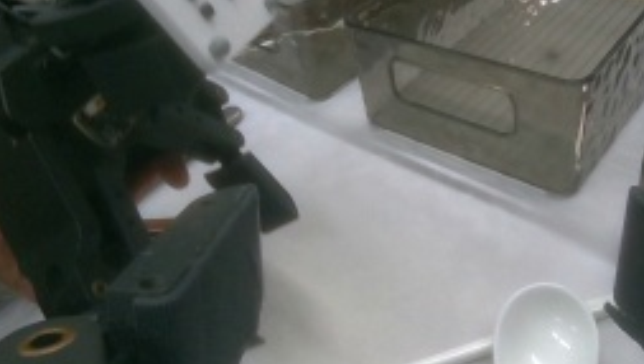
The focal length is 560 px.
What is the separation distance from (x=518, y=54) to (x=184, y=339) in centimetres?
38.9

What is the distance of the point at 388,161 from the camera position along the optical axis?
34.9 cm

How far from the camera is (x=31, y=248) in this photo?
180mm

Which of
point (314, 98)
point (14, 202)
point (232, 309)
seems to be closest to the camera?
point (232, 309)

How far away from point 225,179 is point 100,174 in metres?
0.07

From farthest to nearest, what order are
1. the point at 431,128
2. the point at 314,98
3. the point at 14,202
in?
the point at 314,98, the point at 431,128, the point at 14,202

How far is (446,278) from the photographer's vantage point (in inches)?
10.76

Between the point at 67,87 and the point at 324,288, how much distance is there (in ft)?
0.52

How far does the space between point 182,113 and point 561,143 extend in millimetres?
182

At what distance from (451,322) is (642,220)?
179 mm

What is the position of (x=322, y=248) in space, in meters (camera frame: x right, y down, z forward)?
(0.001, 0.036, 0.308)

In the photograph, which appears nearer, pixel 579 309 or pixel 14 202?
pixel 14 202

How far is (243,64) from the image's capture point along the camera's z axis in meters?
0.47

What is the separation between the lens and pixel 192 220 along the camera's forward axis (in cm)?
8.7

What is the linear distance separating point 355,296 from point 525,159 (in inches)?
4.66

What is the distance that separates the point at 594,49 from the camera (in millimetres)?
386

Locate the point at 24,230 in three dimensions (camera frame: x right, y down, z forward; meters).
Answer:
(-0.089, 0.015, 0.179)

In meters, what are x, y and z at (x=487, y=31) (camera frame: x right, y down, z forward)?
(0.134, -0.122, 0.435)

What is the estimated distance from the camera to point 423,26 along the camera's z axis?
396 millimetres

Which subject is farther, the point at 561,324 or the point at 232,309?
the point at 561,324

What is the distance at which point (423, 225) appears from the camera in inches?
11.93

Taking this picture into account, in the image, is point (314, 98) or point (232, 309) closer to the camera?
point (232, 309)

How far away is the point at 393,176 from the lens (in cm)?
33.7
